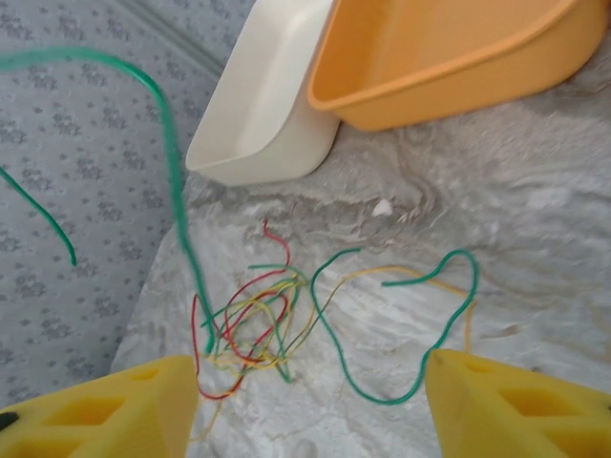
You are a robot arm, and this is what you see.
From the camera's point of view, is pixel x=454, y=205 or pixel x=462, y=401 farther away? Answer in a sentence.
Answer:
Pixel x=454, y=205 lies farther out.
What's the distance to pixel x=312, y=281 from the camera position? Tell me briefly.
Answer:
Roughly 14.4 inches from the viewpoint.
If you measured straight from pixel x=53, y=366 to pixel x=312, y=281 with a ruler, what would you get? Tell me briefly.
Answer:
Just about 22.4 inches.
quick q: pixel x=53, y=366 under 40 inches from the cam?
Answer:
yes
Compute the norm of the vector from pixel x=462, y=401 to pixel x=367, y=256. Tell me briefly.
Answer:
Approximately 10.1 inches.
